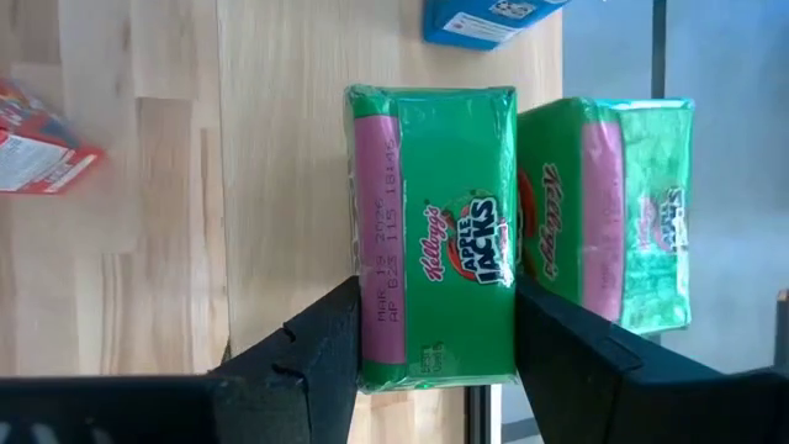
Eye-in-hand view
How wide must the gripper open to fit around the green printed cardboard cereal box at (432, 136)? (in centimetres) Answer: 3.7 centimetres
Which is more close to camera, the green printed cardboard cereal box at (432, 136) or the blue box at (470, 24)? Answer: the green printed cardboard cereal box
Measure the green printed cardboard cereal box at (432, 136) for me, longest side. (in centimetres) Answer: 6.7 centimetres
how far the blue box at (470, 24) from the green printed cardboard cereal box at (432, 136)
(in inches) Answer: 5.0 inches
